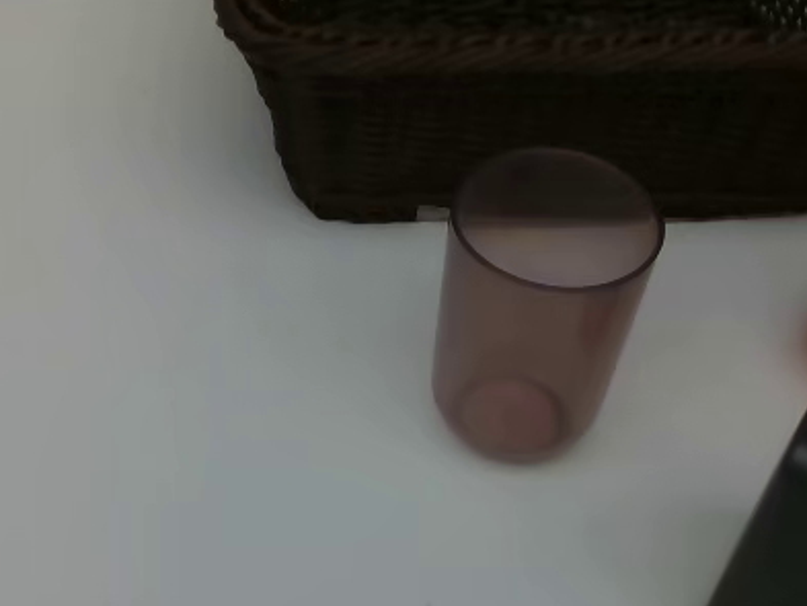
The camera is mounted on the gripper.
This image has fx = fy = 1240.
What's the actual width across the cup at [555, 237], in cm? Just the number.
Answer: 6.3
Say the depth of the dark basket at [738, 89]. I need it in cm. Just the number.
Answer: 46.2
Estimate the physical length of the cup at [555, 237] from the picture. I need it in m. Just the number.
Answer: 0.110
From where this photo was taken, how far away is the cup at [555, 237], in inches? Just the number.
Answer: 16.1
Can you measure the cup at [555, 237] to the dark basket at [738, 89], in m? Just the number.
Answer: 0.112
